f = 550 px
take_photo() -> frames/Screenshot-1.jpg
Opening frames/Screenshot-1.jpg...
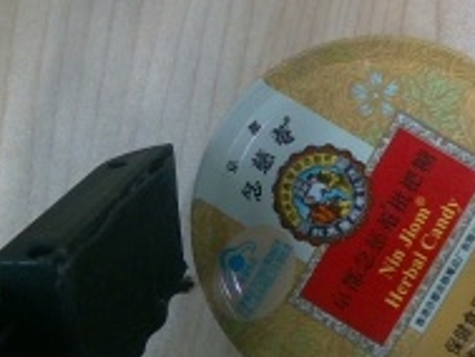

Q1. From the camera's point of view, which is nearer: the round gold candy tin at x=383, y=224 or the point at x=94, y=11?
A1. round gold candy tin at x=383, y=224

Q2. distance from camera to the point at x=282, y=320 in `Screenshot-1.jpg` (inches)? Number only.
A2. 3.6

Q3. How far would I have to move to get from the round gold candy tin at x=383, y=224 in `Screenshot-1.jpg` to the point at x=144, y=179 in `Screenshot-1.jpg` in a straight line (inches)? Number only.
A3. 1.5

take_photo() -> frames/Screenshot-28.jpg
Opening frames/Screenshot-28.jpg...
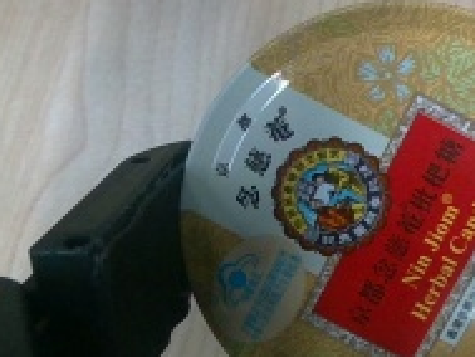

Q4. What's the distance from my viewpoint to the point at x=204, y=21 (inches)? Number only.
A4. 7.0

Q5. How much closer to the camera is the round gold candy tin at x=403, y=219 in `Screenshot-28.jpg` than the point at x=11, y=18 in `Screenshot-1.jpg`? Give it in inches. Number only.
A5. 2.4

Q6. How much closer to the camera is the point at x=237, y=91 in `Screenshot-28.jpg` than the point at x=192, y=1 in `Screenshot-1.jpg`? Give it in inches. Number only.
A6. 1.8

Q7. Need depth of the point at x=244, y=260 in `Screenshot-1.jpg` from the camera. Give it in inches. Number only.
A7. 3.5

